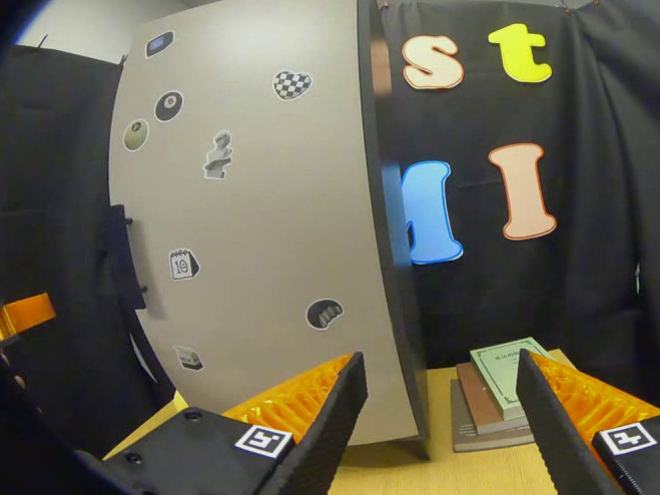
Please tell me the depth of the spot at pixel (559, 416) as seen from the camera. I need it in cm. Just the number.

7.4

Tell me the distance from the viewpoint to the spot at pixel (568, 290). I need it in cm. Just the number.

71.7

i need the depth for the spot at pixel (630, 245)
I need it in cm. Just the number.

55.0

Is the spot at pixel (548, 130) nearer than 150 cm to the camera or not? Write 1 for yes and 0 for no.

1

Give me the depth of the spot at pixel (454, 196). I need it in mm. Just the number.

780

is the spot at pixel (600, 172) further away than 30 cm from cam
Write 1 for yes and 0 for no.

1

